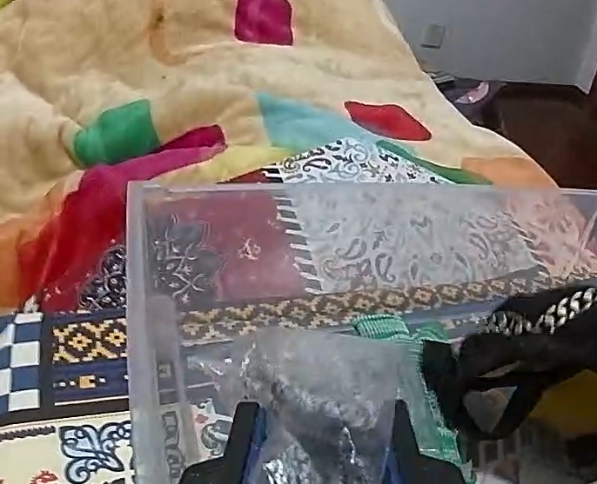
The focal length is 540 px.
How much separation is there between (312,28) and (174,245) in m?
0.59

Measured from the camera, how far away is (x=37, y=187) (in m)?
0.54

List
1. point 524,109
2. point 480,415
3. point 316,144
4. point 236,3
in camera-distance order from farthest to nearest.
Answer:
point 524,109, point 236,3, point 316,144, point 480,415

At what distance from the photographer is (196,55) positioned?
629mm

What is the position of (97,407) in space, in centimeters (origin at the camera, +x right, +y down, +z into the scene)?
(-8.5, 6.8, 20.5)

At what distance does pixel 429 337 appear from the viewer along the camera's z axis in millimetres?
263

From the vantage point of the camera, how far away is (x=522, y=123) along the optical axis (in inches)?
76.04

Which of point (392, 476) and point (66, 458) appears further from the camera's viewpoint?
point (66, 458)

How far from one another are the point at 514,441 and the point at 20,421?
0.21m

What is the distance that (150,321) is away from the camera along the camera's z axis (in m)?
0.15

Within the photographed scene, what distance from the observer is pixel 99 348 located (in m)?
0.23

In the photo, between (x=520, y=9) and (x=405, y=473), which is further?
(x=520, y=9)

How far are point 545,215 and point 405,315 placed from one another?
3.78 inches

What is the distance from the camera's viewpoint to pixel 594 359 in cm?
15.3

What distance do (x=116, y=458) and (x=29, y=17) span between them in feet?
2.16

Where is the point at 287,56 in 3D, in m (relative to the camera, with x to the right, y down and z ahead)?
(-0.016, -0.239, 0.657)

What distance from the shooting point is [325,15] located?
744mm

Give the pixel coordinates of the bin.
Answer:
(150,279)
